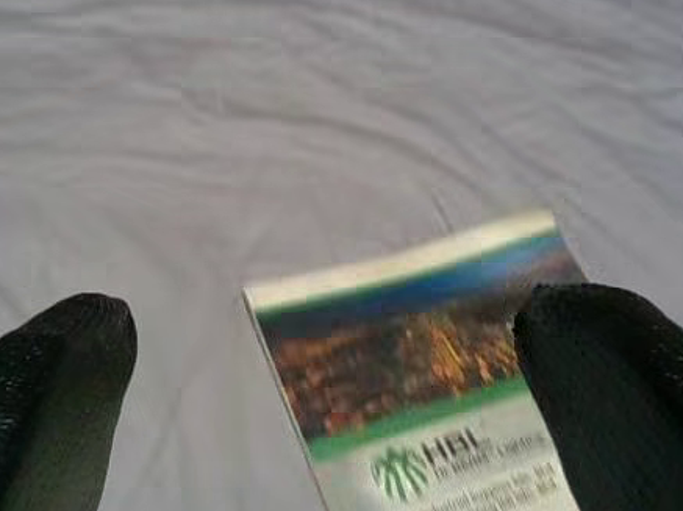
Q1. If I'm looking through this camera, how far away is the surface at (175, 52) (centimetres)? Round it.
A1. 45

Q2. Which would the camera see as farther away: the surface at (196, 371) or the surface at (472, 183)?
A2. surface at (472, 183)

Q3. How far into the scene is the surface at (111, 324), counting from the camera (centimetres)? Round it.
A3. 9

Q4. Depth reading at the surface at (125, 502) (centimetres)? Round it.
A4. 24

Q5. 10 centimetres: is the surface at (665, 457) farther than that from the camera?
A5. no

Q6. The surface at (122, 2) is how far from the camera (centimetres)? Round it.
A6. 49

Q7. The surface at (472, 183) is how far from the surface at (125, 502) (centimetres)? Round it.
A7. 26

